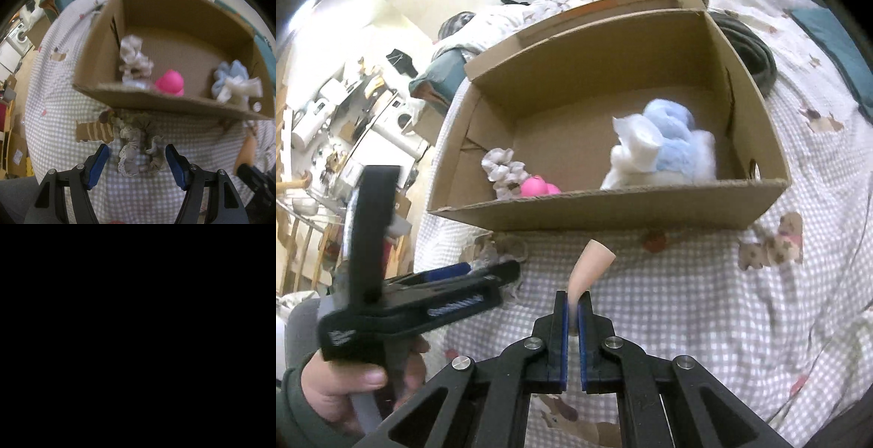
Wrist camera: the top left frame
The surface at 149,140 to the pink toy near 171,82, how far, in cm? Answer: 7.1 cm.
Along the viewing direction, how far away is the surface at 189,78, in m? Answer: 0.151 m.
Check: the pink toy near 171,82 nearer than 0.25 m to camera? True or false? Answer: True.
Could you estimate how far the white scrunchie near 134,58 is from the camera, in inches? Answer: 4.5 in.
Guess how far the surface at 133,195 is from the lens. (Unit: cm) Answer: 9.7 cm.
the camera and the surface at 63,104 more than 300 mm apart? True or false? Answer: False.
